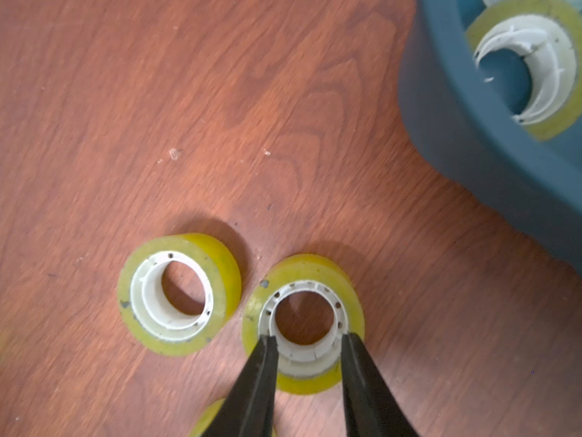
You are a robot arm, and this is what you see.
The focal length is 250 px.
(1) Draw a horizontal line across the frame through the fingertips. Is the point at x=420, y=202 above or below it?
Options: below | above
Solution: above
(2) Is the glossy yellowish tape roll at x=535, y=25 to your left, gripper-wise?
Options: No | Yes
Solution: No
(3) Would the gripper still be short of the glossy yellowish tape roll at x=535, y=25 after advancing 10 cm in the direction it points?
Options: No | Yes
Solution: No
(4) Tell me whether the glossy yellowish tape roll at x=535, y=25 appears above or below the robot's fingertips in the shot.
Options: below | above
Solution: above
